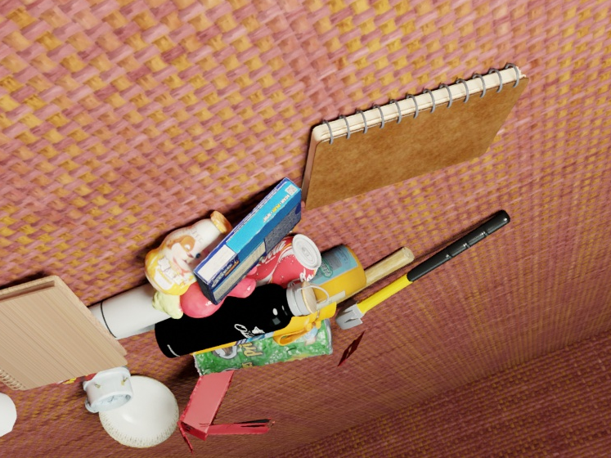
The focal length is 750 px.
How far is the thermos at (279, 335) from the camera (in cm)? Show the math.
Edges: (195, 353), (336, 303)
Real span across the view ≈ 22.4 cm
Span in the image = sqrt((336 - 195)^2 + (353 - 303)^2) = 150 px
Depth = focal length * real span / span in the image = 750 * 22.4 / 150 = 112.0 cm
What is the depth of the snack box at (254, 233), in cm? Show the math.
Edges: (301, 190), (201, 291)
Real span across the view ≈ 16.0 cm
Span in the image = sqrt((301 - 201)^2 + (291 - 190)^2) = 142 px
Depth = focal length * real span / span in the image = 750 * 16.0 / 142 = 84.5 cm
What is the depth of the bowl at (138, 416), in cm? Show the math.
Edges: (167, 387), (118, 442)
Real span across the view ≈ 13.4 cm
Span in the image = sqrt((167 - 118)^2 + (442 - 387)^2) = 74 px
Depth = focal length * real span / span in the image = 750 * 13.4 / 74 = 135.8 cm
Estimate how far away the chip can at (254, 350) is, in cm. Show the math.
Edges: (197, 369), (331, 335)
Real span across the view ≈ 22.5 cm
Span in the image = sqrt((331 - 197)^2 + (369 - 335)^2) = 138 px
Depth = focal length * real span / span in the image = 750 * 22.5 / 138 = 122.3 cm
